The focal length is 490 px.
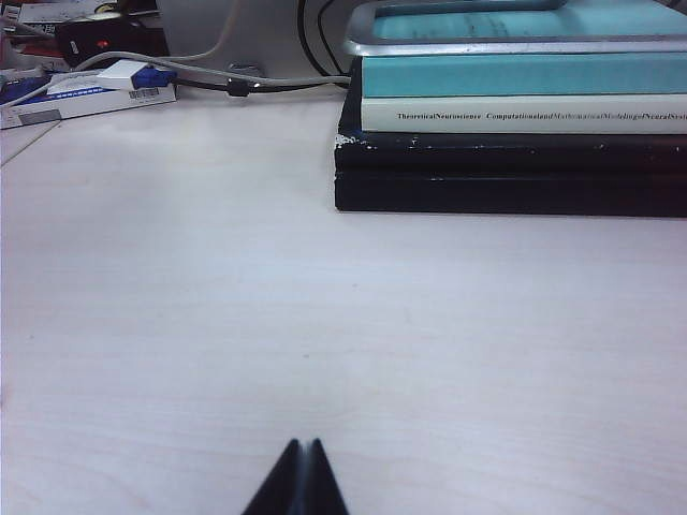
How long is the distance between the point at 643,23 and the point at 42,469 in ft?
1.573

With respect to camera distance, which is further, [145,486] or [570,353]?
[570,353]

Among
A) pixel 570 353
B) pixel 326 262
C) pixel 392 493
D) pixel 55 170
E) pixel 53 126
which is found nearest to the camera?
pixel 392 493

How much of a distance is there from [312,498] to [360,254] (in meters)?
0.249

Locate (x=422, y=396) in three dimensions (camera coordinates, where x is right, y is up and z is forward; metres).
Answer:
(0.035, -0.068, 0.235)

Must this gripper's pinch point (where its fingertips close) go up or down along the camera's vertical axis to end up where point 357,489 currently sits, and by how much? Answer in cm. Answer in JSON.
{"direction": "down", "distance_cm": 5.9}

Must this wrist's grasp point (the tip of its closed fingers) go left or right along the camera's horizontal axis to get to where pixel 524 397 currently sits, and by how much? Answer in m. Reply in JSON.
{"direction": "right", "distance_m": 0.092}

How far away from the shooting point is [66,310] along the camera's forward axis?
0.963 ft

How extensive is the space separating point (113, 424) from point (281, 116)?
0.371 metres

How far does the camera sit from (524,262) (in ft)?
1.023

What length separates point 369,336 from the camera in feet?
0.877

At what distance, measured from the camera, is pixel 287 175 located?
16.37 inches

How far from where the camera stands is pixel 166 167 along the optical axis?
0.435m

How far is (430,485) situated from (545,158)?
0.239 meters

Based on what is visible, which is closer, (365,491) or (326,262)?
(365,491)

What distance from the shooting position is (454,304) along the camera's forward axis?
0.285 m

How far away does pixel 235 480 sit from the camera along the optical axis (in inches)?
8.11

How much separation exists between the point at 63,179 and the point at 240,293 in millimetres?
239

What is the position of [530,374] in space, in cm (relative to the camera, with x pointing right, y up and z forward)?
(9.0, -5.9, 24.3)

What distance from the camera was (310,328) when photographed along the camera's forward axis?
10.77 inches

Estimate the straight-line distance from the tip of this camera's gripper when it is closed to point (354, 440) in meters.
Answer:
0.131

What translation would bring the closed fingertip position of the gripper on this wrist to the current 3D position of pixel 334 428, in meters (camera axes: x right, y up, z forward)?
(0.002, -0.042, 0.128)

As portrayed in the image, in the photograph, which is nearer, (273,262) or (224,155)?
(273,262)

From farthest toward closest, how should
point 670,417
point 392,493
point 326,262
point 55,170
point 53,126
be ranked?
point 53,126
point 55,170
point 326,262
point 670,417
point 392,493

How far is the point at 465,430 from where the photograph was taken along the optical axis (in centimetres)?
22.0

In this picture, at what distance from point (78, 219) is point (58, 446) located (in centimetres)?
20.5

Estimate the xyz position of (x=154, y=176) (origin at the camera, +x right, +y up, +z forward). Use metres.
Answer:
(-0.169, 0.069, 0.423)
